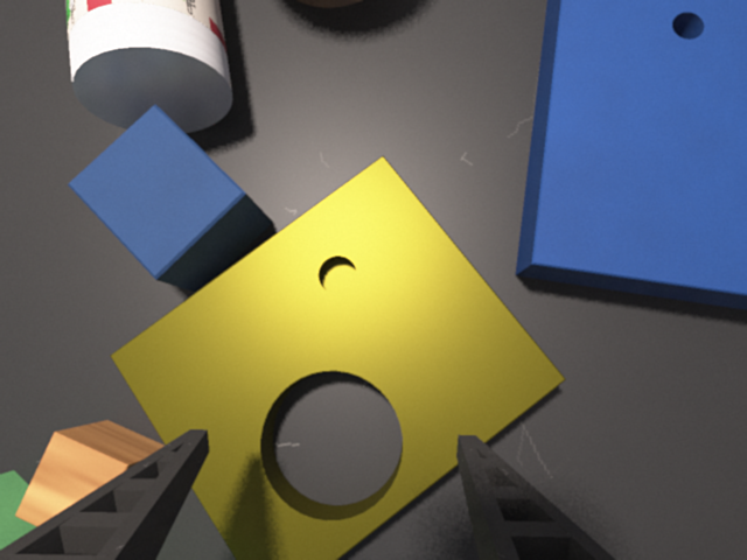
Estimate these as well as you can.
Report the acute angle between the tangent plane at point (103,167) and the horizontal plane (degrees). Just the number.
0

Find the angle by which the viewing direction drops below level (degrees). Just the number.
80

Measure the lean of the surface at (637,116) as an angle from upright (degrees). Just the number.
90

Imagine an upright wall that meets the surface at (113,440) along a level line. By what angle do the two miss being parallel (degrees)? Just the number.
0

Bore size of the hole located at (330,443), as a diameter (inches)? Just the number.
2

